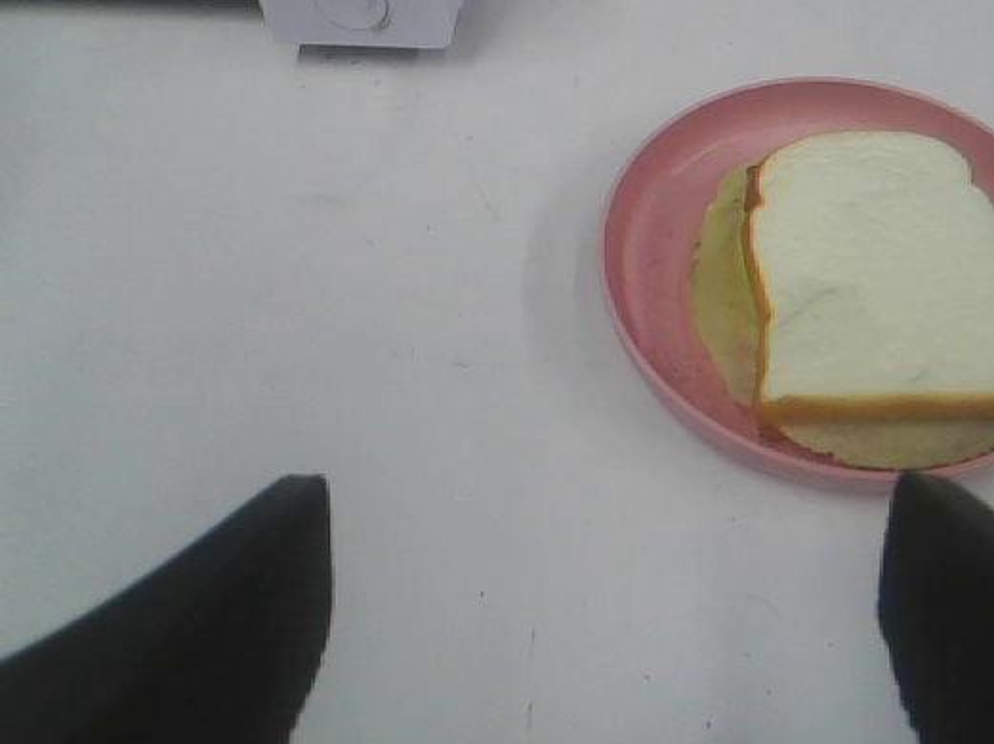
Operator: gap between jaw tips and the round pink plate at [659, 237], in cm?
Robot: Roughly 31.6 centimeters.
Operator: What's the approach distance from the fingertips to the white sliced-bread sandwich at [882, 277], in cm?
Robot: 24.3 centimeters.
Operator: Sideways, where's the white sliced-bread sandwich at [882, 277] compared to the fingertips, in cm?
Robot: It's 11.0 centimeters to the right.
